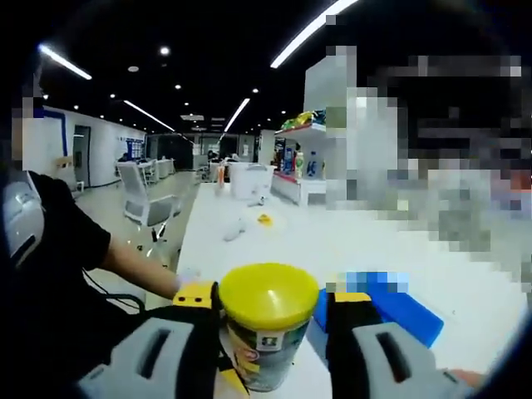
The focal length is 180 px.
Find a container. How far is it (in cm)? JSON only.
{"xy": [250, 178], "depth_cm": 115.0}
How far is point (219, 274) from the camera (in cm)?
41.1
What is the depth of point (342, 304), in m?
0.074
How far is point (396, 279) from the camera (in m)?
0.390
